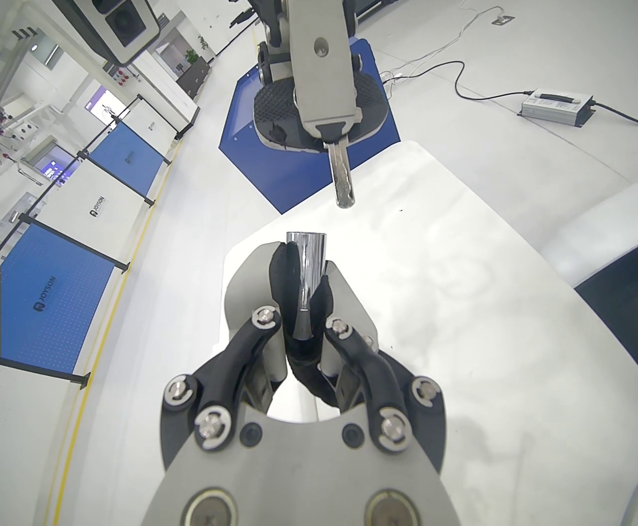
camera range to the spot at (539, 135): 1.00 m
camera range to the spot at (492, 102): 1.24 m
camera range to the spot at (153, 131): 4.82 m
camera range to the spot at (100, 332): 2.57 m
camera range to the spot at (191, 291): 1.94 m
